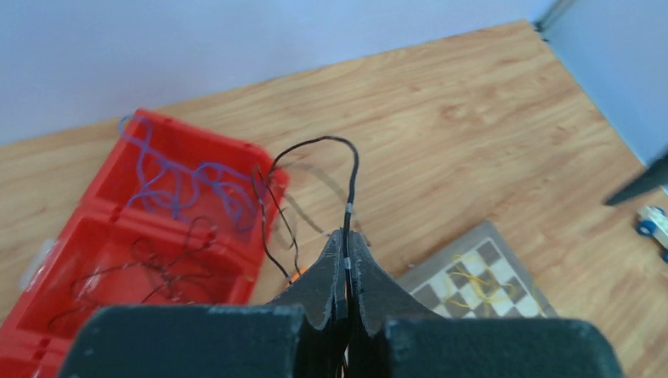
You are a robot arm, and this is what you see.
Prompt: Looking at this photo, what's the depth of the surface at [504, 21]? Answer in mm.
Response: Depth: 779 millimetres.

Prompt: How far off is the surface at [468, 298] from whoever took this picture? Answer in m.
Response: Roughly 0.47 metres.

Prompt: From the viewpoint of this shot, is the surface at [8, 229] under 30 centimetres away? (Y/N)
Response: N

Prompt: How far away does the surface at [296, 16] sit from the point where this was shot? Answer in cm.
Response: About 48 centimetres.

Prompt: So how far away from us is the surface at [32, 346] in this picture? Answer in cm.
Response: Roughly 30 centimetres from the viewpoint.

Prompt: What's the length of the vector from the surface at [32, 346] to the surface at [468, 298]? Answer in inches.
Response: 18 inches

